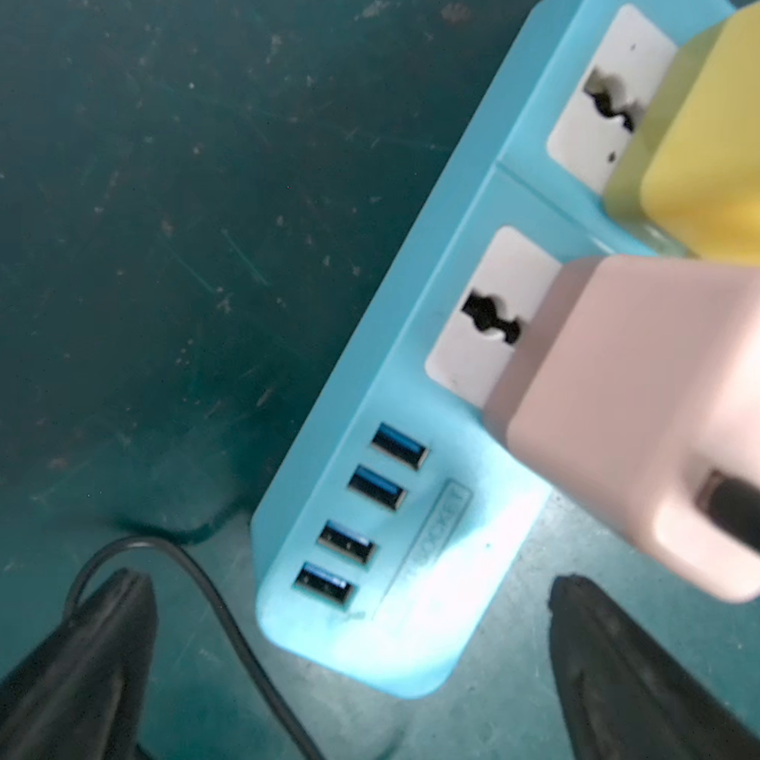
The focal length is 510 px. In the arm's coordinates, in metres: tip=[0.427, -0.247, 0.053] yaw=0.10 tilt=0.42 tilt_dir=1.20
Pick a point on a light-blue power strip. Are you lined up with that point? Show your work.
Light-blue power strip: at (387, 539)
Where the gripper would land: (346, 580)
Gap right in the picture ≈ 0.009 m
Gap up in the picture ≈ 0.008 m
Picture right, in the arm's axes = (cos(yaw), sin(yaw)) = (cos(0.10), sin(0.10)) = (0.995, 0.100)
Picture up, in the arm's axes = (-sin(yaw), cos(yaw)) = (-0.100, 0.995)
Move = gap right × picture right + gap up × picture up = 0.009 × (0.995, 0.100) + 0.008 × (-0.100, 0.995) = (0.008, 0.009) m
Target = tip + move = (0.427, -0.247) + (0.008, 0.009) = (0.435, -0.238) m
Length of the move = √(0.008² + 0.009²) = 0.012 m
Lined up (within 0.02 m)? 0.012 < 0.02, so yes
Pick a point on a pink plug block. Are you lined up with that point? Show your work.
Pink plug block: at (680, 372)
Where the gripper would land: (346, 580)
Gap right in the picture ≈ 0.039 m
Gap up in the picture ≈ 0.046 m
Picture right, in the arm's axes = (cos(yaw), sin(yaw)) = (cos(0.10), sin(0.10)) = (0.995, 0.100)
Picture up, in the arm's axes = (-sin(yaw), cos(yaw)) = (-0.100, 0.995)
Move = gap right × picture right + gap up × picture up = 0.039 × (0.995, 0.100) + 0.046 × (-0.100, 0.995) = (0.034, 0.050) m
Target = tip + move = (0.427, -0.247) + (0.034, 0.050) = (0.461, -0.197) m
Length of the move = √(0.034² + 0.050²) = 0.060 m
Lined up (within 0.02 m)? 0.060 ≥ 0.02, so no
